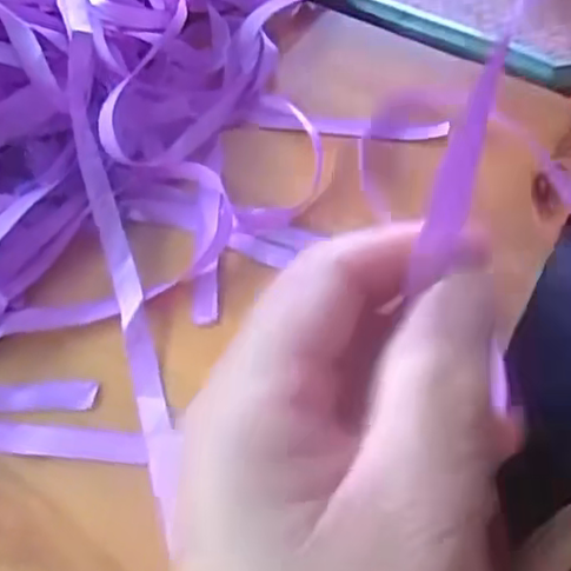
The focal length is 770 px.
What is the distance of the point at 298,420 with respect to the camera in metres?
0.146

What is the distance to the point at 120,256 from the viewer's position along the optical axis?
0.312 meters

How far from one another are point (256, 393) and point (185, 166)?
202 mm

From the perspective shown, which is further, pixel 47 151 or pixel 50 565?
pixel 47 151

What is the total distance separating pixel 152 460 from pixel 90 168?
121mm

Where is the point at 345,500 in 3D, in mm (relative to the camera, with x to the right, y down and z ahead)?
(10, 37, 141)

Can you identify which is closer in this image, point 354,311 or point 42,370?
point 354,311

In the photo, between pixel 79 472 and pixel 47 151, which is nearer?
pixel 79 472

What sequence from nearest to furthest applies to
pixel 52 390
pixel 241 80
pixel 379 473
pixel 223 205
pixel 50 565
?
pixel 379 473, pixel 50 565, pixel 52 390, pixel 223 205, pixel 241 80

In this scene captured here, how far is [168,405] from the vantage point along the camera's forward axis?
28.5 centimetres

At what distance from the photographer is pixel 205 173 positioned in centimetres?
33.0

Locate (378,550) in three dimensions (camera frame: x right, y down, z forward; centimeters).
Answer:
(1.5, 4.3, 13.6)

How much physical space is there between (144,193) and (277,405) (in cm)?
20.5

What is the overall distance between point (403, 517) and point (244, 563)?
28 mm

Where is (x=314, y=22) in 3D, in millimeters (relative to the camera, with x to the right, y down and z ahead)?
(16, -142, 402)

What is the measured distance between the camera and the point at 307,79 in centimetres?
37.6

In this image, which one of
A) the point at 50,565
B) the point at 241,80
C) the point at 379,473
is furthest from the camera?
the point at 241,80

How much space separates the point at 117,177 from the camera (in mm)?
331

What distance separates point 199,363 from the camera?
0.976 feet

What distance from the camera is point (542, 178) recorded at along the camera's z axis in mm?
345

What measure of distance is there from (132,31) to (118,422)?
0.180m

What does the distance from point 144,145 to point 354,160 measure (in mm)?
97

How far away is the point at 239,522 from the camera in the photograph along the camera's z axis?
0.138m
